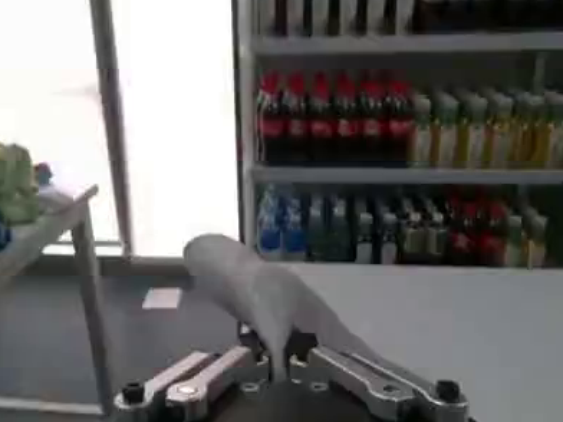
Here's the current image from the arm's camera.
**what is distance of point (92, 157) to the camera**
2.124 metres

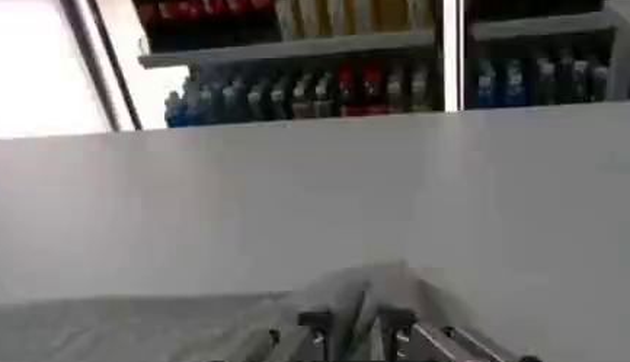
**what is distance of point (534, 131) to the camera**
0.550 metres

